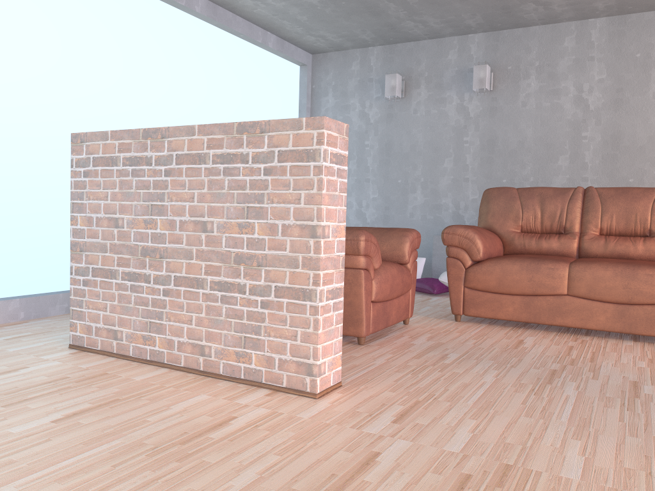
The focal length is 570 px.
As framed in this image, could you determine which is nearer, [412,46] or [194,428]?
[194,428]

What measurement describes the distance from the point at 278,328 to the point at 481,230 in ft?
7.50

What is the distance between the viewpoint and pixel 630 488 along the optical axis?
58.6 inches

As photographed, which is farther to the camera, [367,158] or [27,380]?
[367,158]

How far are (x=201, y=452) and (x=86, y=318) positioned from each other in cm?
140

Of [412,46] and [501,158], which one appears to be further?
[412,46]

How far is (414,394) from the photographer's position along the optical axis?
2223 mm

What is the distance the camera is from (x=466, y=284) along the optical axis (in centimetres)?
377

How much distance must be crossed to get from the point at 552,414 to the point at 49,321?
2.86 metres

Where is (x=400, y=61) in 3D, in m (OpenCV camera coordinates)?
(0.74, -1.88, 5.79)

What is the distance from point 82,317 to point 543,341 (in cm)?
250

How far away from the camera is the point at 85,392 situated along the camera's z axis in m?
2.14

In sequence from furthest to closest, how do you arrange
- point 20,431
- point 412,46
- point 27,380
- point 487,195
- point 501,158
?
point 412,46 > point 501,158 > point 487,195 > point 27,380 > point 20,431

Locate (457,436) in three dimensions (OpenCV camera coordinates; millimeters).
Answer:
(414, 609, 1804)

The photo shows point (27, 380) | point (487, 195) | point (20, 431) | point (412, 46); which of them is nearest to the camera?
point (20, 431)

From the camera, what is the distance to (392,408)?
2052 mm

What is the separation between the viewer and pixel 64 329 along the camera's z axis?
3.24 m

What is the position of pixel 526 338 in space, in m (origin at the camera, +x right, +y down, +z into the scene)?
(1.18, 0.55, 3.36)

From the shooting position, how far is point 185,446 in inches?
65.8

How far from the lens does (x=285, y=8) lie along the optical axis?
4901mm

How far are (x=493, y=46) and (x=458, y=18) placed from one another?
0.53 m

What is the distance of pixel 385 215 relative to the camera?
19.4 feet

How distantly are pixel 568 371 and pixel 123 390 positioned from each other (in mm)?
1962
